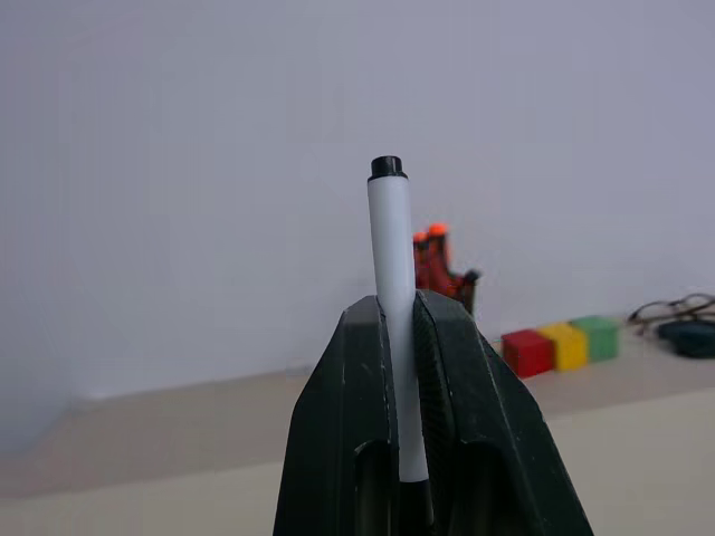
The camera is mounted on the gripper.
What's the distance from my viewpoint to pixel column 449, row 366? In m, please. Number only.
0.067
Is pixel column 574, row 343 or pixel column 416, row 414 the nearer one?
pixel column 416, row 414
Tell which is farther away: pixel column 563, row 369 or the white marker. (Use missing if it's out of view.)
pixel column 563, row 369
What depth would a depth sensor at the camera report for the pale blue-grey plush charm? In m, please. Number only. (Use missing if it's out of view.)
missing
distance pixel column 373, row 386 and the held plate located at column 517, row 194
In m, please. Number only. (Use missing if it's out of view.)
missing
